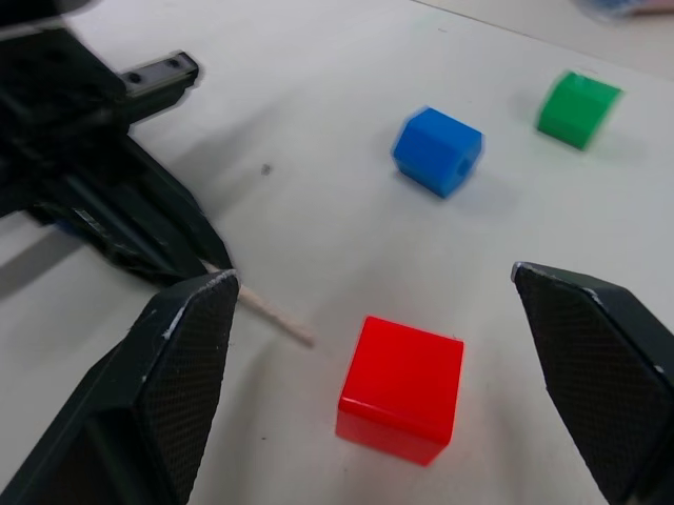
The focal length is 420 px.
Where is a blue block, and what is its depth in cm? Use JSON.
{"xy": [436, 152], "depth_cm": 17.3}
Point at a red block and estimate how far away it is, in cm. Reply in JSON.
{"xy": [396, 409], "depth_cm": 10.1}
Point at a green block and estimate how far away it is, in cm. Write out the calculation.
Location: (574, 110)
Edge pixels: (549, 95), (601, 120)
Size in pixels = sqrt((601 - 549)^2 + (120 - 95)^2) = 58 px
Actual size: about 2.8 cm
Depth = focal length * actual size / size in pixels = 420 * 2.8 / 58 = 20.3 cm
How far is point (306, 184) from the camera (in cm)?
19.4
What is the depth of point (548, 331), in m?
0.087
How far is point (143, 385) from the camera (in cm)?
5.9
